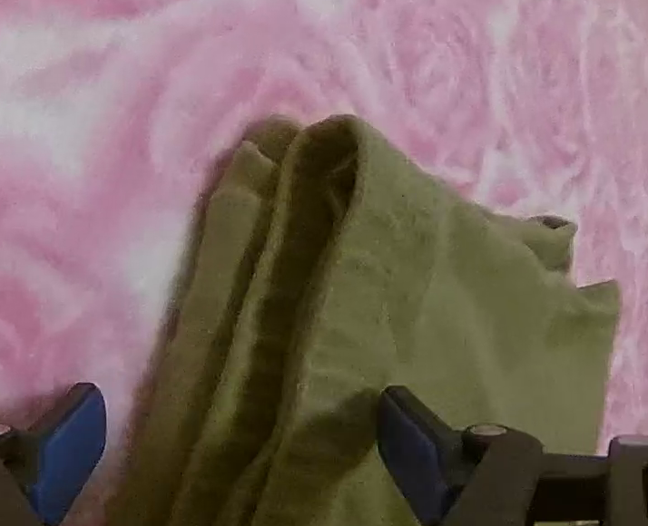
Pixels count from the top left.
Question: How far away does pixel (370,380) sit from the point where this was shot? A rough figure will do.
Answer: It's about 16cm away.

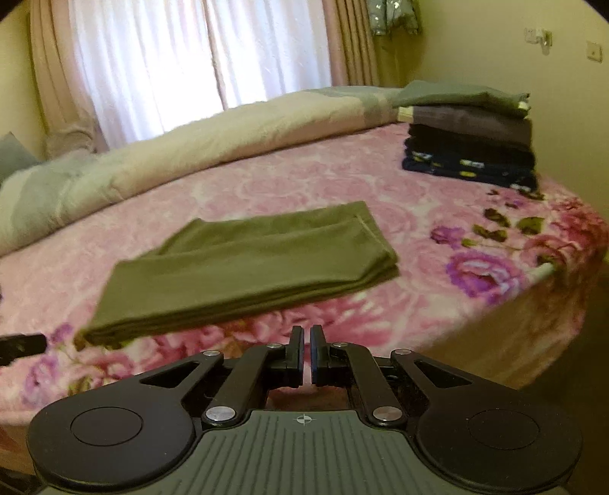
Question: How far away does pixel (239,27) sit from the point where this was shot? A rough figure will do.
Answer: It's about 138cm away.

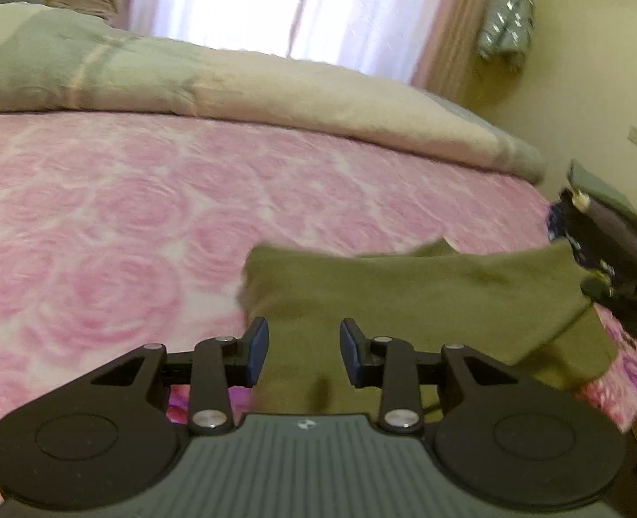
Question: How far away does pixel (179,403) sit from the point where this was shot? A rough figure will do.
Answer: It's about 17cm away.

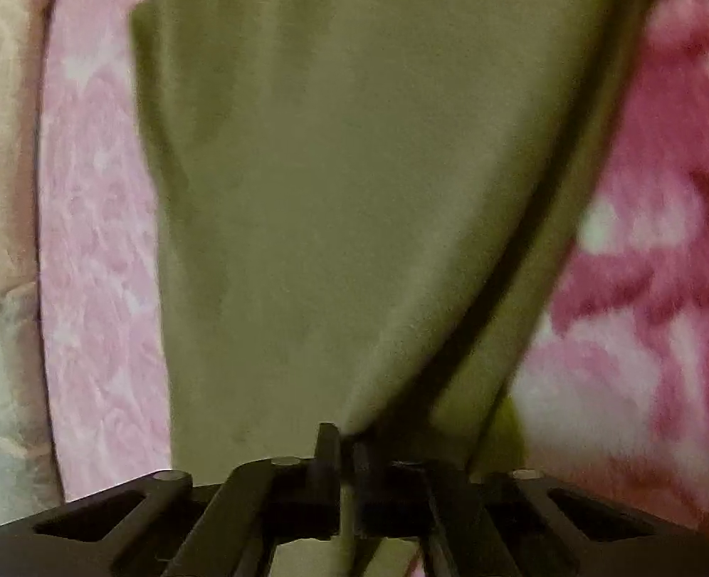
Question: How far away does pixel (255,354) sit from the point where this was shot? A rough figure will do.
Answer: It's about 18cm away.

